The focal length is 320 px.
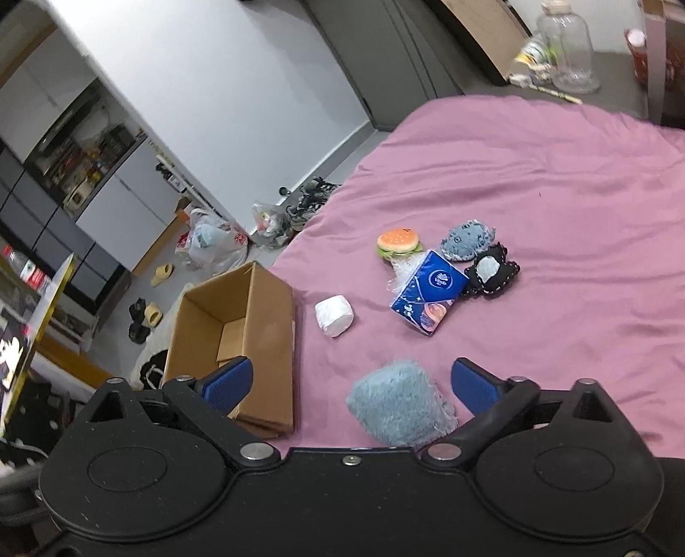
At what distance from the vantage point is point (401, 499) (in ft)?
0.14

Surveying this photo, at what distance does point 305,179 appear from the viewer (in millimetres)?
1459

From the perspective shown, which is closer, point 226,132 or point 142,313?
point 226,132

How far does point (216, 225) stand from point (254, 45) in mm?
825

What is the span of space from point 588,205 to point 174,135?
1.30 meters

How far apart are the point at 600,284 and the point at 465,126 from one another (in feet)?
1.19

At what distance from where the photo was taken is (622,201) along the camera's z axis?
26.1 centimetres

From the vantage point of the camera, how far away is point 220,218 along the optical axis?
4.508 feet

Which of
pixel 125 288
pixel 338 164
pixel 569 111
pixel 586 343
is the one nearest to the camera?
pixel 586 343

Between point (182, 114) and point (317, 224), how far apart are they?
95.3 centimetres

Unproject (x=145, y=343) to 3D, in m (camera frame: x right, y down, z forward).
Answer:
(-1.138, 0.337, 1.474)

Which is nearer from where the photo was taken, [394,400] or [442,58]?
[394,400]

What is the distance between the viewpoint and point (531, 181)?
34.4 cm

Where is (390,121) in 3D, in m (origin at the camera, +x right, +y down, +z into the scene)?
(0.194, -0.818, 1.475)

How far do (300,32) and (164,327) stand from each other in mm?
1572

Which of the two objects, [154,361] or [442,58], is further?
[154,361]

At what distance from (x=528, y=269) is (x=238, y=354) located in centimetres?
38.2

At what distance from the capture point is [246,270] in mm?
389

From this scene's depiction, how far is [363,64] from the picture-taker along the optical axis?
1229 millimetres

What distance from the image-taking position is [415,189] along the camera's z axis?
0.44 m

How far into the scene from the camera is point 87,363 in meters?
0.68

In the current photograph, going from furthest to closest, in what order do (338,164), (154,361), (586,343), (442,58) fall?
(338,164) → (154,361) → (442,58) → (586,343)

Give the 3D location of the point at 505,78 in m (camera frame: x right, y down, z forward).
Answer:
(0.352, -0.469, 0.566)
